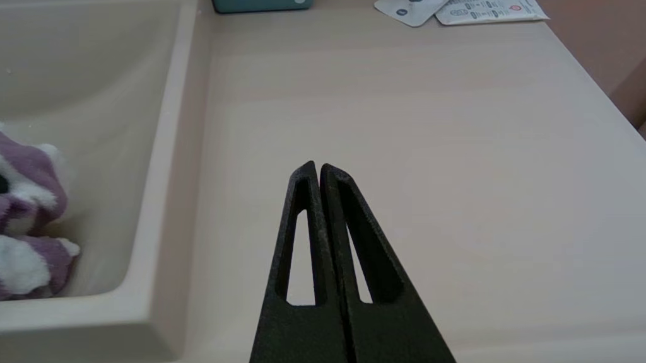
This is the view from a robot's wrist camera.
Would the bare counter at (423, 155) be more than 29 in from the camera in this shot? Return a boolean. false
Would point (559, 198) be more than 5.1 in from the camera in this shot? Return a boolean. true
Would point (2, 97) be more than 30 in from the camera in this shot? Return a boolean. false
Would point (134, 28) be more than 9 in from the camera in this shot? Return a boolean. true
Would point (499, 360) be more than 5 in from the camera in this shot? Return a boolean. true
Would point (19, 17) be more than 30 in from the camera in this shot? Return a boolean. false
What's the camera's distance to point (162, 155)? 10.7 in
